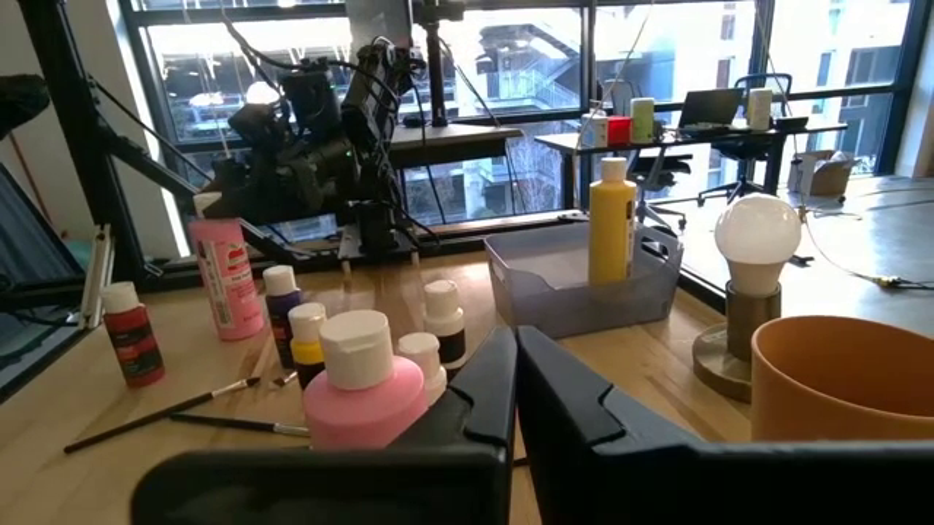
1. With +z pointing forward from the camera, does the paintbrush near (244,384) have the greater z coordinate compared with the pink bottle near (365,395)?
yes
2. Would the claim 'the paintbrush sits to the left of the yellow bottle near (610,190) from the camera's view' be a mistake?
no
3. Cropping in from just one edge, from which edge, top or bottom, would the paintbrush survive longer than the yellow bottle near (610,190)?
top
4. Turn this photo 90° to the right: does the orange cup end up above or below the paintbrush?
below
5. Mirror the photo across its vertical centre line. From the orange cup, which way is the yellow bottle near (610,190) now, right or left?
right
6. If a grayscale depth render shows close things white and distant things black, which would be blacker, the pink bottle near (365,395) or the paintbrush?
the paintbrush
